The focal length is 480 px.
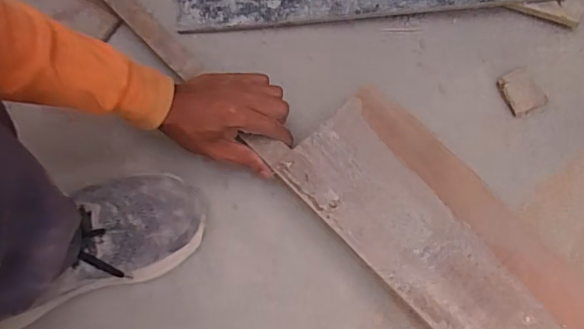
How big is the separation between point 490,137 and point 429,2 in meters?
0.184

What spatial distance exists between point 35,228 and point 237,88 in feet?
0.694

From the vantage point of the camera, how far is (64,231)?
1.393 ft

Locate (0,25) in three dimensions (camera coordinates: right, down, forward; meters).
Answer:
(-0.221, -0.110, 0.435)

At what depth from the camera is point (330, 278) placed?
54.2 centimetres

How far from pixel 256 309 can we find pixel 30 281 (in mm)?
209

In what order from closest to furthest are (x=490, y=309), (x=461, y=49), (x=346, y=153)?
(x=490, y=309), (x=346, y=153), (x=461, y=49)

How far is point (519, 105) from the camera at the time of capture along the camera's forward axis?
52.6cm

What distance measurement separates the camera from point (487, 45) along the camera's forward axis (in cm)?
56.1

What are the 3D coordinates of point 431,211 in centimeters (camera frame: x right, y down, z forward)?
(14.4, 4.9, 47.4)

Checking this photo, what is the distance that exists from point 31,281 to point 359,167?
30.1 centimetres

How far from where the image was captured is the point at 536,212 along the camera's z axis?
0.510 metres

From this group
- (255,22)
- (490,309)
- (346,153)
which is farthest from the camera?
(255,22)

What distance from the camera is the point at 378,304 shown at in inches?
20.53

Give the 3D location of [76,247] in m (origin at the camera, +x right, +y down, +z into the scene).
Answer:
(-0.200, 0.080, 0.523)

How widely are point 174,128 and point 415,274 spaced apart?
28.3cm

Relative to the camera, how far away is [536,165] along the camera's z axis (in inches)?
20.55

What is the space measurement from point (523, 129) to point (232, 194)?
0.358 meters

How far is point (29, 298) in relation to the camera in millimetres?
478

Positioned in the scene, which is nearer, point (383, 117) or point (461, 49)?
point (383, 117)

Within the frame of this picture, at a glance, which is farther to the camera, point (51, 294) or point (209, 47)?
point (209, 47)

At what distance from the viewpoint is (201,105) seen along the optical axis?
510 millimetres
